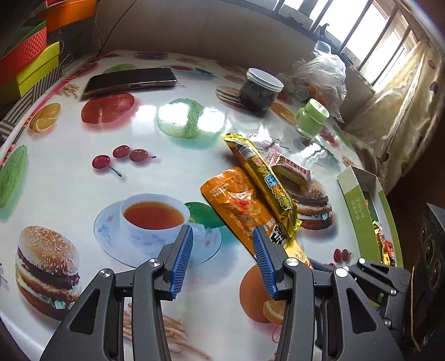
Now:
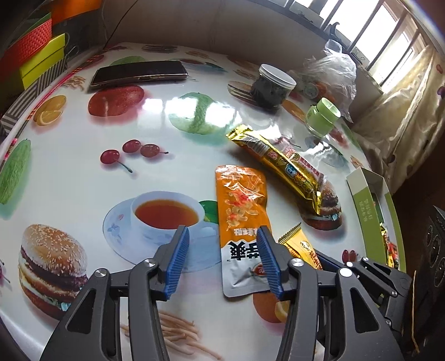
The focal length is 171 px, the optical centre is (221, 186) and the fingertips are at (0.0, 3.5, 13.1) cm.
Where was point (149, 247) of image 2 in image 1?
[137, 247]
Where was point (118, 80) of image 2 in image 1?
[110, 88]
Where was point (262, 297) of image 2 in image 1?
[250, 296]
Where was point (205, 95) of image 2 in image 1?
[193, 100]
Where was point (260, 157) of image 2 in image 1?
[244, 162]
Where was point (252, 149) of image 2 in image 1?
[239, 152]
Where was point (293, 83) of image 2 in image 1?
[280, 86]
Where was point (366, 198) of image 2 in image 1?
[358, 197]
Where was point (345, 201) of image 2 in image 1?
[336, 200]
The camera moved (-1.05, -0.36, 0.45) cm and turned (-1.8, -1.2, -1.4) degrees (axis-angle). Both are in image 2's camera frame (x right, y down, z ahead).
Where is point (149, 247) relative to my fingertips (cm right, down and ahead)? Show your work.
Match in image 1: (137, 247)
Lens distortion: too large to triangulate
Depth ≈ 11.6 cm
Right of the camera ≈ -5.5 cm
Down from the camera ≈ 4.7 cm
From the fingertips = (right, down, depth) - fingertips = (-5.5, 4.7, 11.6) - (0.0, 3.5, 13.1) = (-5.5, 1.2, -1.5) cm
Between the fingers? no
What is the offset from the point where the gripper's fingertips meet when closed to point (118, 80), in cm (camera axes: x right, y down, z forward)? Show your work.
Match in image 1: (110, 88)
Lens distortion: too large to triangulate
Depth ≈ 18.8 cm
Right of the camera ≈ -15.5 cm
Down from the camera ≈ -16.1 cm
From the fingertips = (right, down, depth) - fingertips = (-15.5, -16.1, 18.8) - (0.0, 3.5, 13.1) = (-15.5, -19.6, 5.7) cm
Between the fingers? no
